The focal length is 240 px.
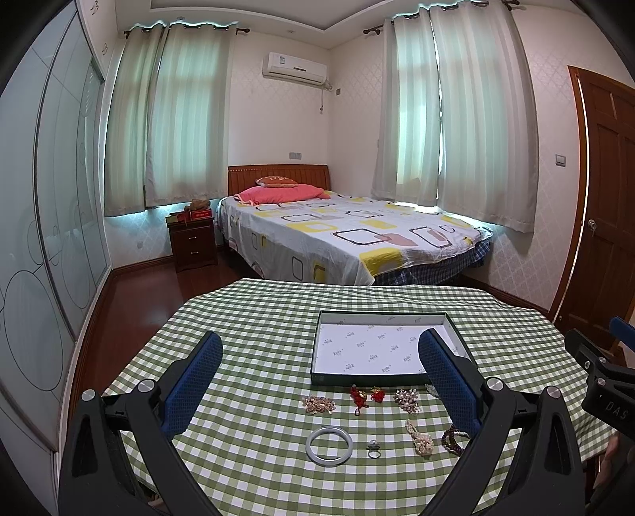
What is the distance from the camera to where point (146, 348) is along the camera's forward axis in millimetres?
447

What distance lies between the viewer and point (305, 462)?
263 millimetres

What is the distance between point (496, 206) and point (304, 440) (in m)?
1.952

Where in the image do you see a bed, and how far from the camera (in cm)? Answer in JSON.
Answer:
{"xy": [349, 234], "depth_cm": 113.8}

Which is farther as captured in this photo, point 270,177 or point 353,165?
point 353,165

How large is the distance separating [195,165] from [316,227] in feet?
5.745

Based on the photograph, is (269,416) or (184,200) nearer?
(269,416)

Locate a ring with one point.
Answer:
(374,448)

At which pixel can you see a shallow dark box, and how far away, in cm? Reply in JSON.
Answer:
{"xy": [349, 379], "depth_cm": 39.6}

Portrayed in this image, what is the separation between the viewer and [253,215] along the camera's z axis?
1665mm

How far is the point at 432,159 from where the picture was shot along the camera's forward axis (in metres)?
1.842

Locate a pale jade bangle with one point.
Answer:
(329, 443)

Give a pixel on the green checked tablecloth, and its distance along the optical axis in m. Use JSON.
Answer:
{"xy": [258, 456], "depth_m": 0.265}

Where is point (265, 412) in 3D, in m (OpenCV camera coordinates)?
(-0.094, 0.245, 0.348)

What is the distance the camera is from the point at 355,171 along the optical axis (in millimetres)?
2776

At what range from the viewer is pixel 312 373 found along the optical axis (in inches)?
15.63

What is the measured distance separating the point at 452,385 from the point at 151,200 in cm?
259.1

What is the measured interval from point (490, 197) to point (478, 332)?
1.469m

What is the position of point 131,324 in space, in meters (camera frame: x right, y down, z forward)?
(-1.299, 0.398, 1.257)

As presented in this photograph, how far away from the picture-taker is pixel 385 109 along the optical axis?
2046 millimetres

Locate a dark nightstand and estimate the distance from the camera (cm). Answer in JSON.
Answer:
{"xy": [192, 242], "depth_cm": 207.0}

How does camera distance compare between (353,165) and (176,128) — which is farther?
(353,165)

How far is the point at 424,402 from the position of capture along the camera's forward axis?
0.359 m
